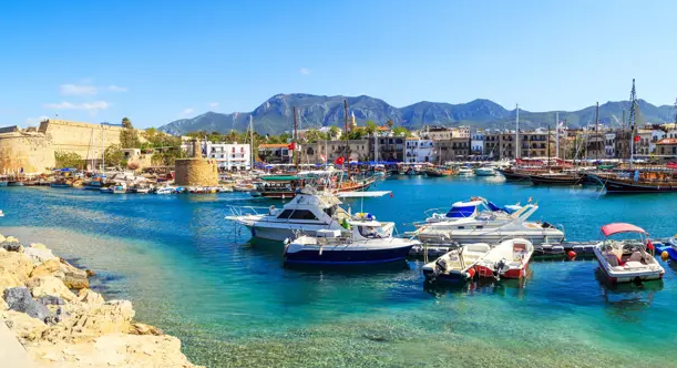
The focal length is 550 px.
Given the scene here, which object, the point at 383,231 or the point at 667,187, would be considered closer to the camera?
the point at 383,231

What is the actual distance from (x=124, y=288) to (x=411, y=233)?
13800mm

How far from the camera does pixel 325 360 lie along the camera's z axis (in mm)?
13579

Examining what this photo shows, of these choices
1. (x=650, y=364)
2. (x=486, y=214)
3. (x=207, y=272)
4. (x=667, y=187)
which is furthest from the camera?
(x=667, y=187)

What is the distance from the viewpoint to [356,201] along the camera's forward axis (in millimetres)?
56309

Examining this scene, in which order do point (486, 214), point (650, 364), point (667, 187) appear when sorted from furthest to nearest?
1. point (667, 187)
2. point (486, 214)
3. point (650, 364)

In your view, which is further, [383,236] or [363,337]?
[383,236]

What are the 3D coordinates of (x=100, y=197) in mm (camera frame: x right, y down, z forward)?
(-27026, 1574, 62368)

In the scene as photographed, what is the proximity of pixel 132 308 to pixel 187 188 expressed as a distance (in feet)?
172

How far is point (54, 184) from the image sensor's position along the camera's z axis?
262 feet

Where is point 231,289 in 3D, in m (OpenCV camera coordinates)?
(-4.00, 3.94, 20.48)

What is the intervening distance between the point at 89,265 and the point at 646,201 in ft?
163

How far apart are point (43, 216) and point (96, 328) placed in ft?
122

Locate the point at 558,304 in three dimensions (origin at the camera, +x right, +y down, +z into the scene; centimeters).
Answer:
(731, 399, 1820)

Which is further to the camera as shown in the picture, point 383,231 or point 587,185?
point 587,185

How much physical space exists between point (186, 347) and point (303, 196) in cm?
1456

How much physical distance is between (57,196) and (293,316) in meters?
54.9

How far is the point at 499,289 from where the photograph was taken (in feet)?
65.3

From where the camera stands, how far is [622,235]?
3178cm

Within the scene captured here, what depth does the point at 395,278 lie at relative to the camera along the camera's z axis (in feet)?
72.0

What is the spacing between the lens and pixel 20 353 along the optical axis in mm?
9136

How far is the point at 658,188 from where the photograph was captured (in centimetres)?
6099

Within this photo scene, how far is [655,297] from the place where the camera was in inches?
750
